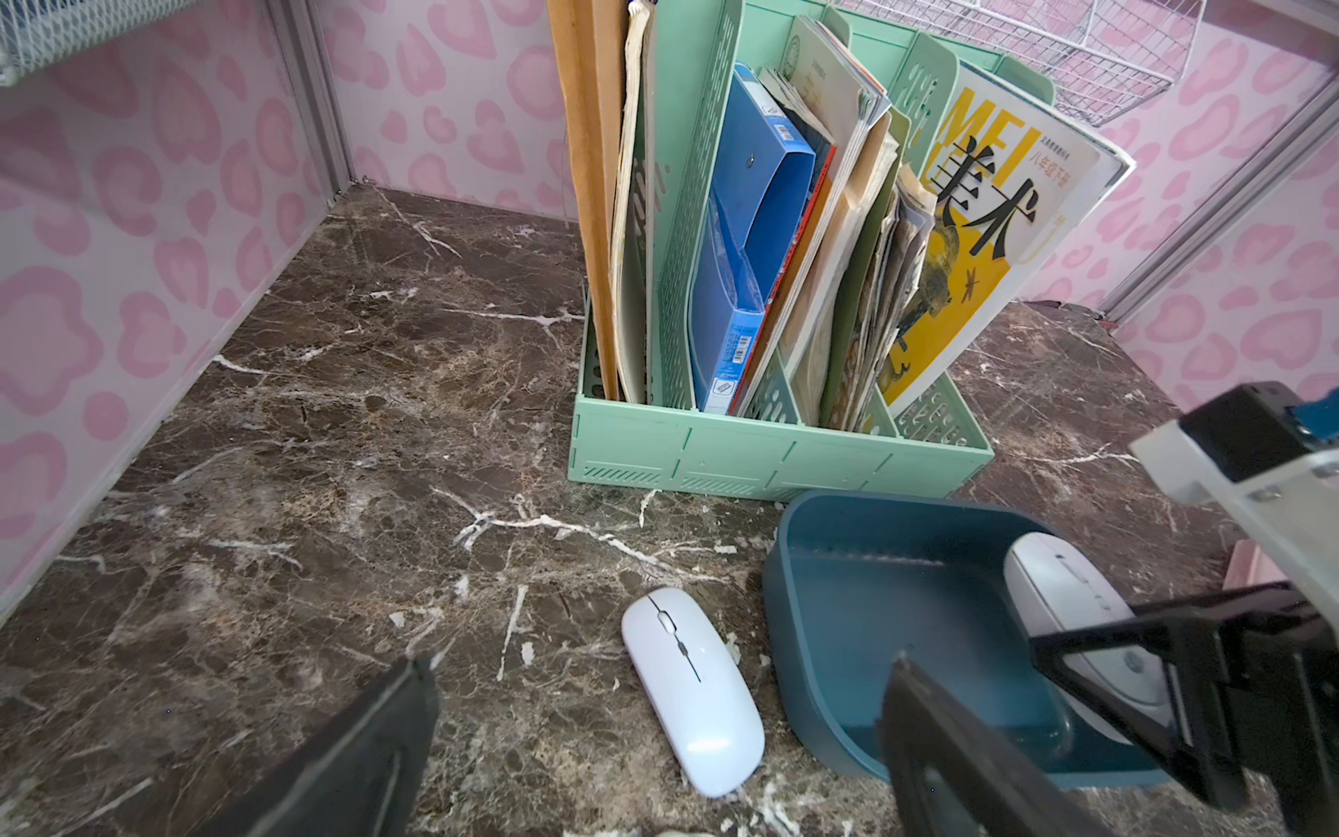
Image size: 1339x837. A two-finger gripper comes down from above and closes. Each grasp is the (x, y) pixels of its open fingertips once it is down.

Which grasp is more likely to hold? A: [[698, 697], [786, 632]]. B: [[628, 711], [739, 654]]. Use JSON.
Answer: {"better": "B", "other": "finger_hits_object"}

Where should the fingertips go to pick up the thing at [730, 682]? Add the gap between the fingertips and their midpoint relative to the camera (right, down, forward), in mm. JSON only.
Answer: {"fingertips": [[634, 720], [734, 651]], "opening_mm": 77, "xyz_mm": [21, 157, 295]}

